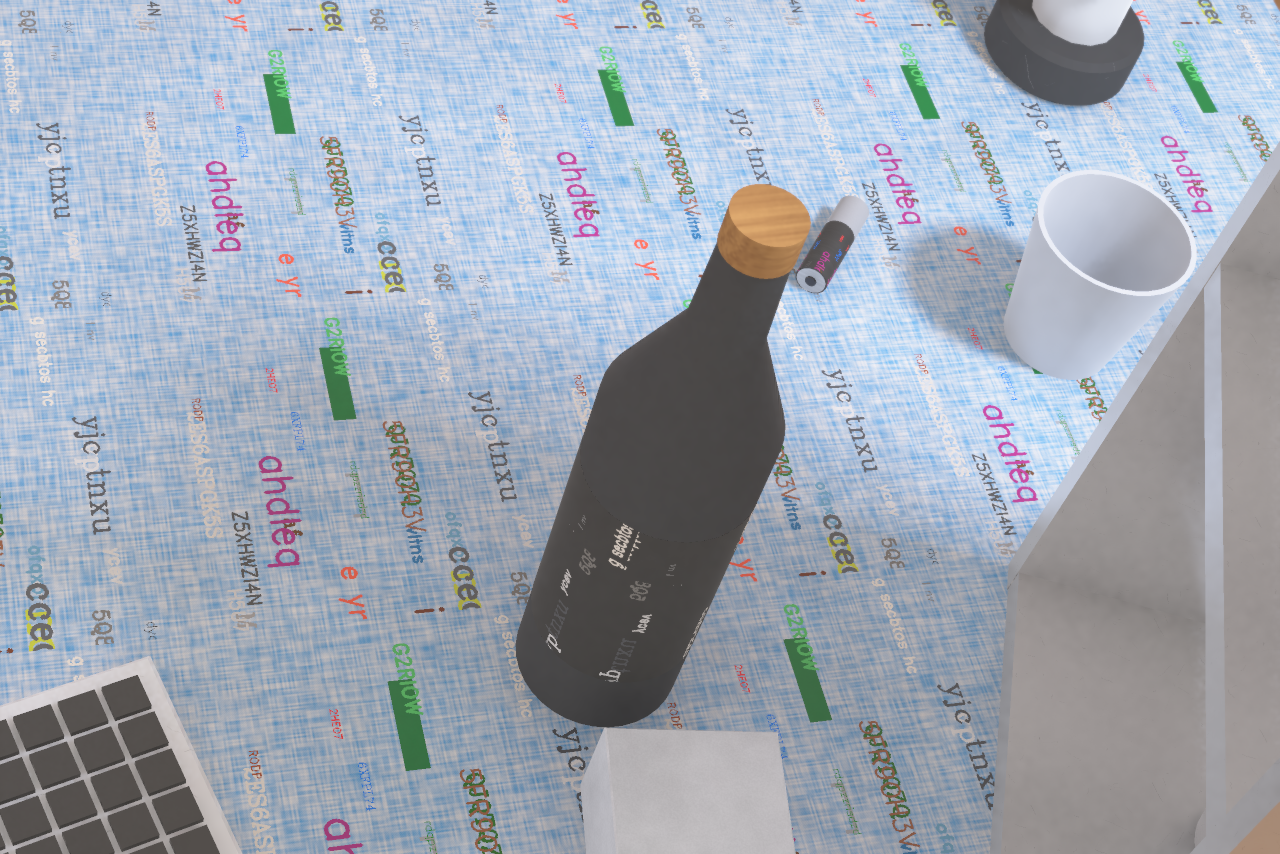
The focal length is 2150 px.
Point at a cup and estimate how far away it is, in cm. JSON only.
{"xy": [1108, 249], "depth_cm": 117.0}
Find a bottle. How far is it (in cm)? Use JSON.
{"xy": [664, 481], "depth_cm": 82.5}
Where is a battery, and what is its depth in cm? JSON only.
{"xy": [832, 244], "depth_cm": 116.1}
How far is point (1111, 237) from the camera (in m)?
1.166
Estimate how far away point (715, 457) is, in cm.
82.0
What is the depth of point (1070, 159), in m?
1.274
